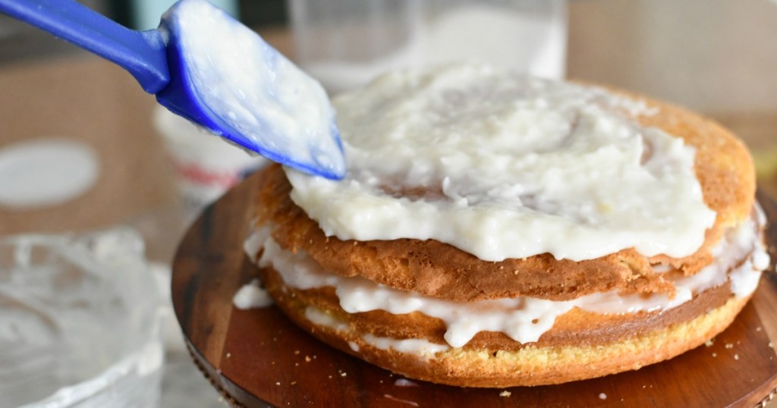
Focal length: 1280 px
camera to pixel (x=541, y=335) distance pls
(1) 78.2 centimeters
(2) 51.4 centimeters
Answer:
(2)
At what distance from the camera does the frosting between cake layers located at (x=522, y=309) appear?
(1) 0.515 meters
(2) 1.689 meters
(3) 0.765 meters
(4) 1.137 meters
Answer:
(1)
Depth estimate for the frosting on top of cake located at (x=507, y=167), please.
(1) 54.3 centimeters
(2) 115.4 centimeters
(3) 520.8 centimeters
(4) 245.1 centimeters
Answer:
(1)
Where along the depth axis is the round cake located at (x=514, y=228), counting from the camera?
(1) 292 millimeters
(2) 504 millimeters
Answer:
(2)
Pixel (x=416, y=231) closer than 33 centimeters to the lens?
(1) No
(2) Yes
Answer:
(1)
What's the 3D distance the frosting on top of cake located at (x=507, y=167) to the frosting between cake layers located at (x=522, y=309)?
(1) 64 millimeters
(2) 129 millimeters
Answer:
(1)
